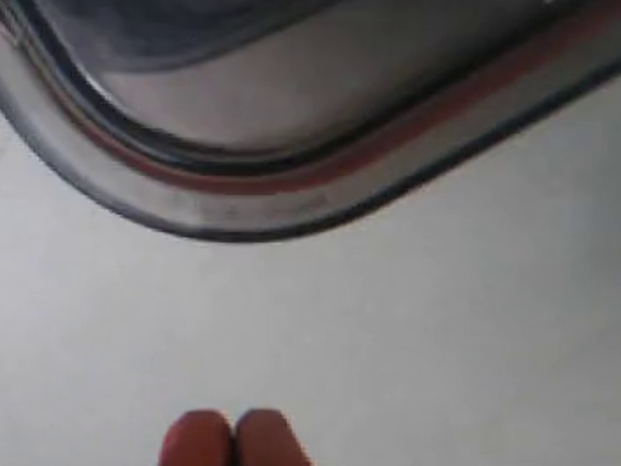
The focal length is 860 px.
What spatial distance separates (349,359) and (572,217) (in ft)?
0.194

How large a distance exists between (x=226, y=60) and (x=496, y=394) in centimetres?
9.9

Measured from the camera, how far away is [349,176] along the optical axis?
196 millimetres

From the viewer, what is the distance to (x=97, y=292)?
20.9 cm

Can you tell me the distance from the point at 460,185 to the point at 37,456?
0.125 meters

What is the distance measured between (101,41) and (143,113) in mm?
19

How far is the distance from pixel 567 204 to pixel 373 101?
4.8 centimetres

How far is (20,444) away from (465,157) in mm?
131

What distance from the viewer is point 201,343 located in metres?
0.209

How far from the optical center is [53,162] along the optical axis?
0.648ft

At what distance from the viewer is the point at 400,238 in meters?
0.202

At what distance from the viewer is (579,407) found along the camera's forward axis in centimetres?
20.4

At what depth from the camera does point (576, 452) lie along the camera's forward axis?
205 millimetres

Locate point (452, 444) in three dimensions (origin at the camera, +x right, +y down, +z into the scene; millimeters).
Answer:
(33, 50, 207)

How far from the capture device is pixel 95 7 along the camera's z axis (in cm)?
19.7

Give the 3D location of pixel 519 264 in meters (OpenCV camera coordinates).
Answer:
(0.047, 0.007, 0.201)

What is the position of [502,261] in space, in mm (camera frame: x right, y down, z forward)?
(43, 6, 201)

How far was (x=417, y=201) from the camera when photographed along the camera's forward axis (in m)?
0.200
